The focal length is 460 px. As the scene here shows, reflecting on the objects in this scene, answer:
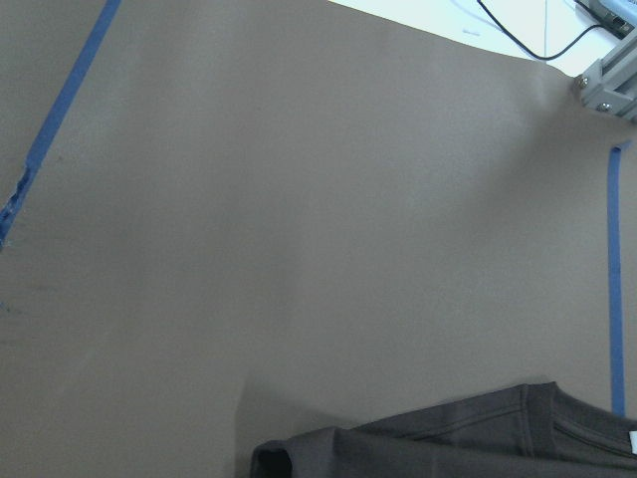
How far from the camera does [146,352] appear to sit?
0.261 meters

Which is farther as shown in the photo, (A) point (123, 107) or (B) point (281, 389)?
(A) point (123, 107)

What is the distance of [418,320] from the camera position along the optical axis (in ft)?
0.972

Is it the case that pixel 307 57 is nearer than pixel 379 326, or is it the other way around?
pixel 379 326

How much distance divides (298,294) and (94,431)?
0.436 ft

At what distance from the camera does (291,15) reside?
1.178 feet

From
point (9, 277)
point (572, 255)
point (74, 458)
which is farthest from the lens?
point (572, 255)

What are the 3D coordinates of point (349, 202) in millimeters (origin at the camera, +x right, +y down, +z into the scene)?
(21, -27, 315)

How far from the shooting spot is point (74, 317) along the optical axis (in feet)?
0.852

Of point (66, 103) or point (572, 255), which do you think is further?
point (572, 255)

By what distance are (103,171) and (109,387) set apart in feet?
0.431

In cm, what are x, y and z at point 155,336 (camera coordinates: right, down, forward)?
(-9.3, 5.4, 26.4)

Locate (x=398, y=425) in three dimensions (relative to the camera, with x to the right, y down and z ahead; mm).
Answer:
(47, 108, 272)

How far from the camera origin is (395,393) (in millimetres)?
278

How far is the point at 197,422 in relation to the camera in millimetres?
254

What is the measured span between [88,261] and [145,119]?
0.332 ft

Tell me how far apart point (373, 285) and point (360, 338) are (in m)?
0.035

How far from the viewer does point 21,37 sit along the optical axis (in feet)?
1.020

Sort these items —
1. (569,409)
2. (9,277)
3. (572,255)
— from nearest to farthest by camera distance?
(9,277) → (569,409) → (572,255)

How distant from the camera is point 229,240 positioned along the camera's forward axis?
0.955 ft

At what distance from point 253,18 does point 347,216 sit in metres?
0.172

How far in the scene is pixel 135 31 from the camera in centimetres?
32.9

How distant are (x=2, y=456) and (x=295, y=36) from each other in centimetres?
32.4
